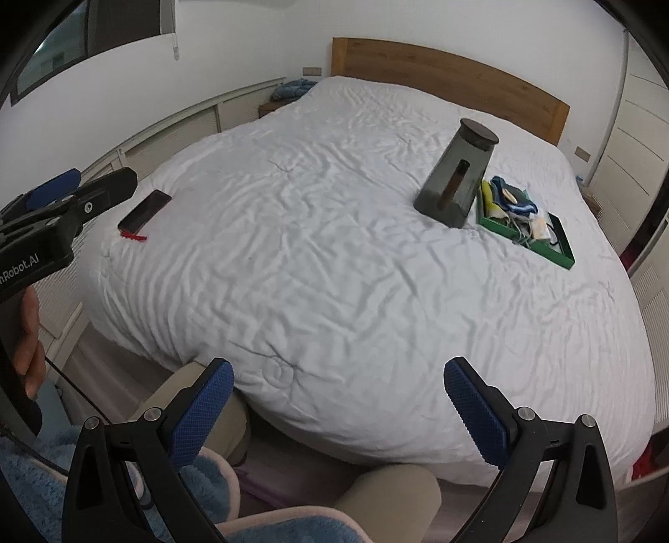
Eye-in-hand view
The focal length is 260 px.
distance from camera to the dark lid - 0.368 metres.
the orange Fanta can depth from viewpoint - Not visible.
